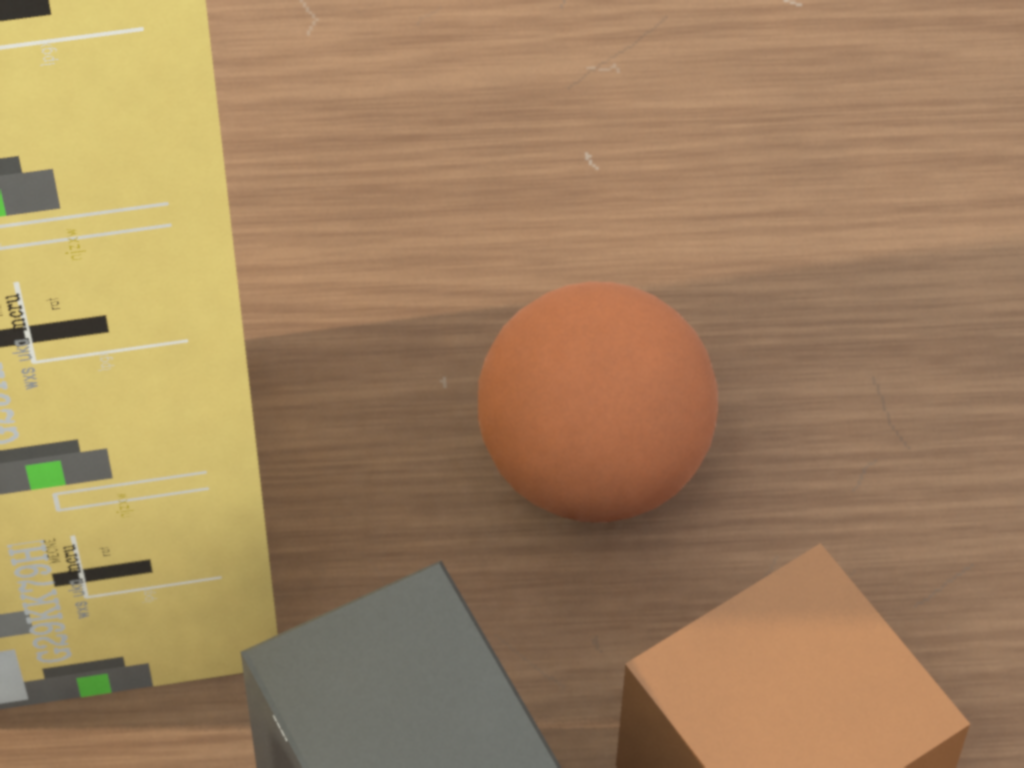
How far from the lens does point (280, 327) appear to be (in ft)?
1.947

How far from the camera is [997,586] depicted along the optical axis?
56.7 cm

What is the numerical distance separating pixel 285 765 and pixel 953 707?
10.8 cm

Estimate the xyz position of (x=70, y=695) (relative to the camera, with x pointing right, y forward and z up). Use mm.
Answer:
(-77, 551, -54)

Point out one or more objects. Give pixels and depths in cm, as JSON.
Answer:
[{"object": "ball", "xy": [597, 402], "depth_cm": 53.9}]

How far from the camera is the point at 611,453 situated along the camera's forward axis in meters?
0.541

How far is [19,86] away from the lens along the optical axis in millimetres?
403

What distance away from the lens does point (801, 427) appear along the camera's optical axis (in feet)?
1.914

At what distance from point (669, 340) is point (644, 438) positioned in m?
0.018

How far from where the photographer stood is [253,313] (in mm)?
595

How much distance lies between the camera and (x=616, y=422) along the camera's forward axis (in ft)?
1.771

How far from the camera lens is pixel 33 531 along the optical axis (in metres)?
0.500

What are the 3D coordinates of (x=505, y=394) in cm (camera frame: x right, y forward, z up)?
(-0.1, 54.7, -0.2)

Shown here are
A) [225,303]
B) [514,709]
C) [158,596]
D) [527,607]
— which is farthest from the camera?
[527,607]

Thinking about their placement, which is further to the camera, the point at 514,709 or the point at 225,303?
the point at 514,709

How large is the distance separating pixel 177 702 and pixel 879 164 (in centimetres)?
17.5

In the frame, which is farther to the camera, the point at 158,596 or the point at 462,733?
the point at 158,596

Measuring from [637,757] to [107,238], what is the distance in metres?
0.150
